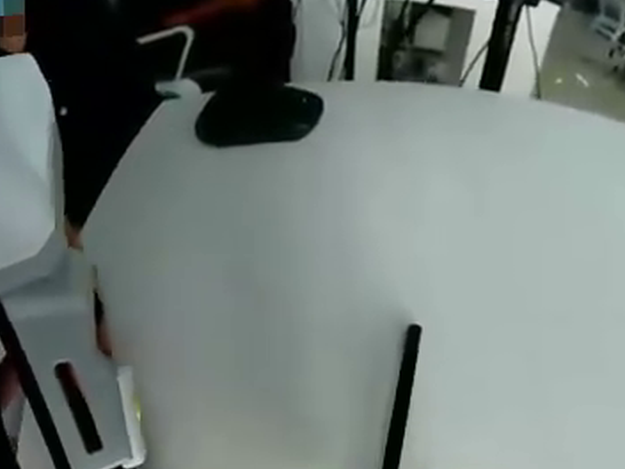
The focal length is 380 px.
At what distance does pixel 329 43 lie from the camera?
1.420 meters

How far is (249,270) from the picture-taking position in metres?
0.193

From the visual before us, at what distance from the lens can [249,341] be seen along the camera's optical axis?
16.4cm

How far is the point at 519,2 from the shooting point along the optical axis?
36.2 cm

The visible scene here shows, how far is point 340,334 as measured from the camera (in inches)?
6.43

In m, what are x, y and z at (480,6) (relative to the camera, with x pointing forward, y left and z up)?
(1.273, -0.630, 1.015)

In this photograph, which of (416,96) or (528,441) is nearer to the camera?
(528,441)

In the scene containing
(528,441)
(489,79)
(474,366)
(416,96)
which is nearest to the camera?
(528,441)

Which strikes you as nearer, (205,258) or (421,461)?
(421,461)

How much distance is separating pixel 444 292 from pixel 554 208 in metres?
0.118

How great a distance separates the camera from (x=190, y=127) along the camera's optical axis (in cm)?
31.2

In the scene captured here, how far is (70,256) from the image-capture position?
95 millimetres

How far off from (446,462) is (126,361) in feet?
0.502

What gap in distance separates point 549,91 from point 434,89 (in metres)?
2.531

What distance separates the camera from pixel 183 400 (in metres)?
0.147

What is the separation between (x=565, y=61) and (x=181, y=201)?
3.971 m

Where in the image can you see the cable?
[400,402]

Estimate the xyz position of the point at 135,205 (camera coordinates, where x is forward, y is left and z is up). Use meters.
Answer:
(0.243, 0.124, 0.025)
